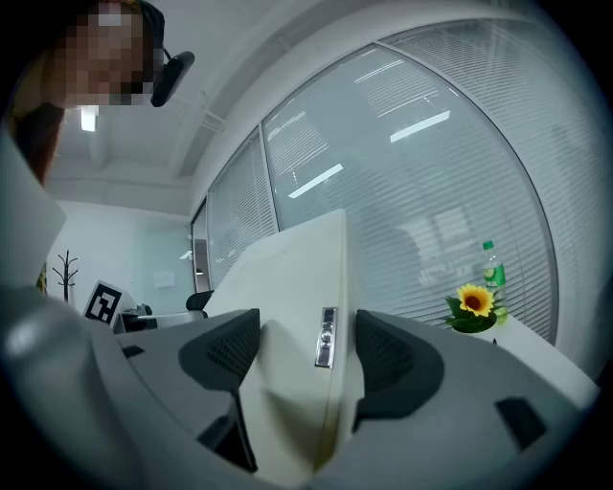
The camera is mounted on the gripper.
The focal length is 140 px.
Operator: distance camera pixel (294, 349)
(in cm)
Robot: 7.9
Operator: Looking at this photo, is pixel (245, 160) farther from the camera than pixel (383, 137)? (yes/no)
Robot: Yes.
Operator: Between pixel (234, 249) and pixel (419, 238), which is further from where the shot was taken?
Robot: pixel (234, 249)
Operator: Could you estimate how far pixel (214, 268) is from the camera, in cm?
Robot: 125.8
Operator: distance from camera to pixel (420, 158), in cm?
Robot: 39.1
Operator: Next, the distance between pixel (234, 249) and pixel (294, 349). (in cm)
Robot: 111.3
